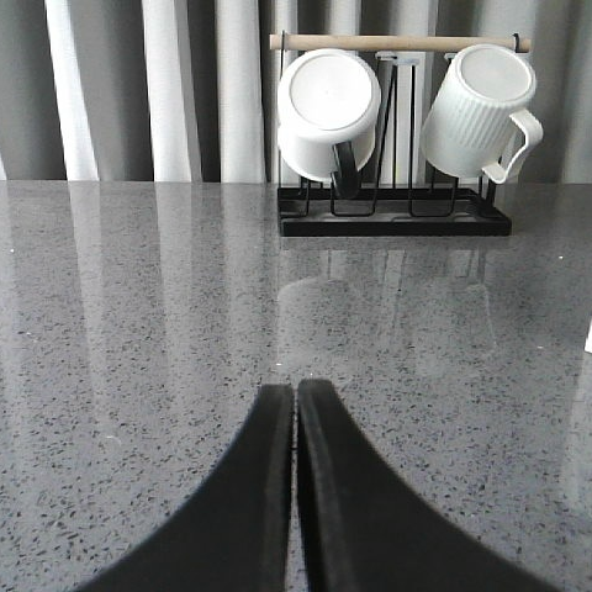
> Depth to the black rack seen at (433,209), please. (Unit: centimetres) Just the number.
64.9
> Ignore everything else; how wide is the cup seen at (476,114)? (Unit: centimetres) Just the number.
10.1
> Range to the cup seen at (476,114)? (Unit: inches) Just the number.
20.4
